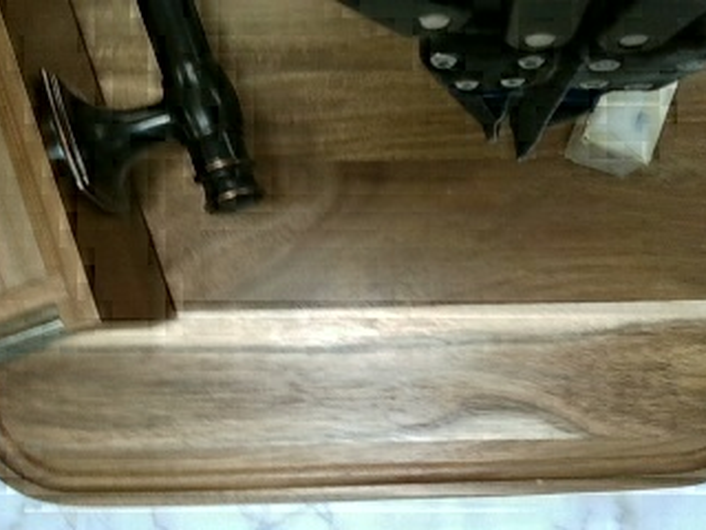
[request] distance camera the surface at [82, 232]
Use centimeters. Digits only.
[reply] 24.2
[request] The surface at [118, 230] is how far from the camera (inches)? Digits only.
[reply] 11.2
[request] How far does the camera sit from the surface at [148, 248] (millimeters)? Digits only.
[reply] 323
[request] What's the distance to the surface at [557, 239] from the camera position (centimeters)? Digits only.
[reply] 33.0
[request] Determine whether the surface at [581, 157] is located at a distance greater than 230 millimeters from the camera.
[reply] yes
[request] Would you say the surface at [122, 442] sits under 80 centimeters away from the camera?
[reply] yes
